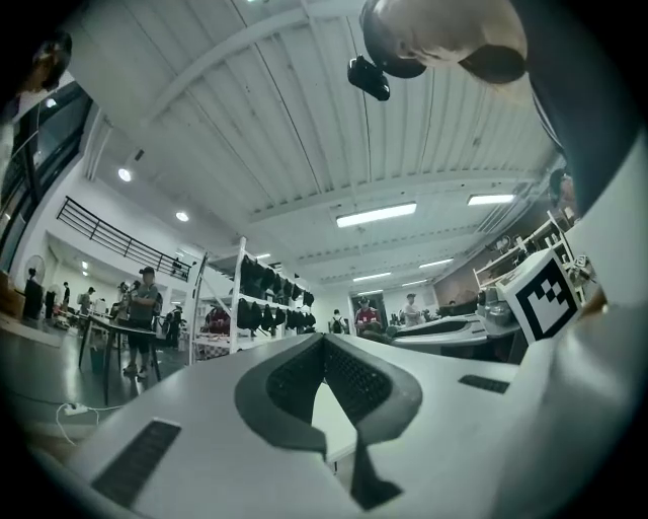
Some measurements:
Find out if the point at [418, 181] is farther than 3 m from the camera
No.

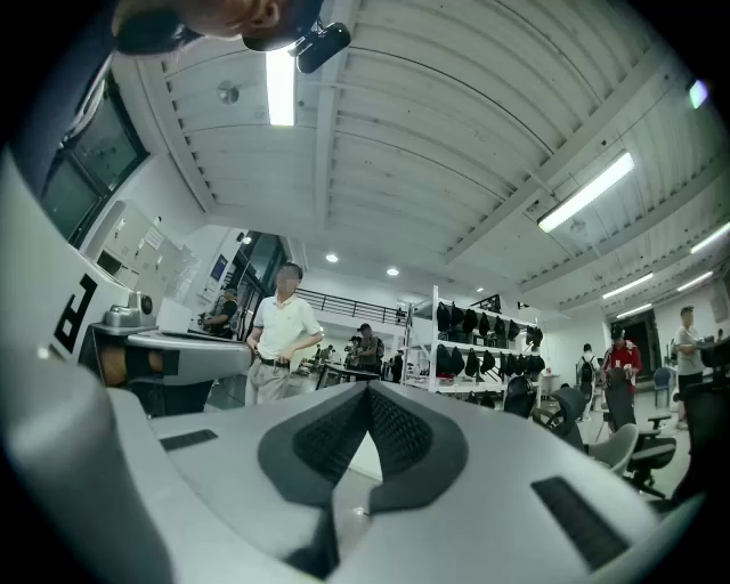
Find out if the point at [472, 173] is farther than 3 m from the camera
No.

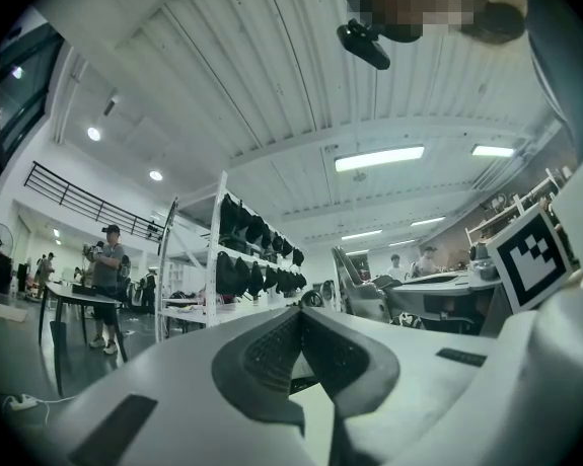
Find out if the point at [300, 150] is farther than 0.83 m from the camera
Yes.

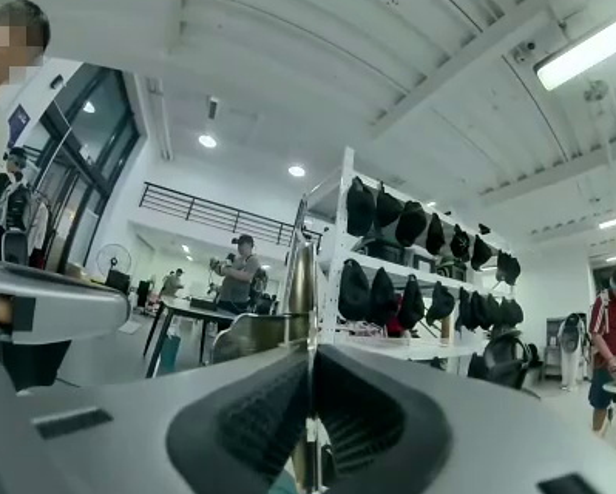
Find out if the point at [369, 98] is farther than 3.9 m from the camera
No.

